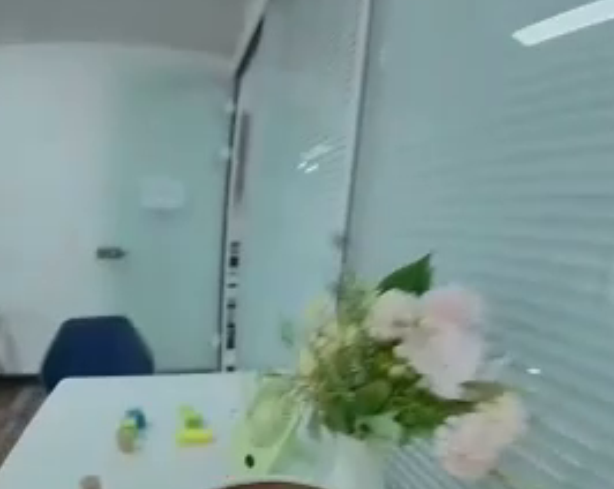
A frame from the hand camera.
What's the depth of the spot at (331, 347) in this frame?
Estimated at 26.9 centimetres.
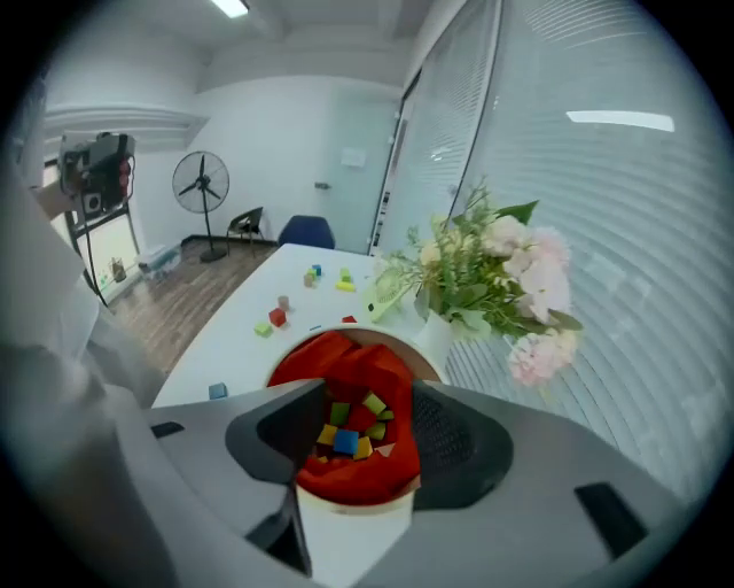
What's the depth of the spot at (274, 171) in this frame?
Estimated at 191.1 centimetres.
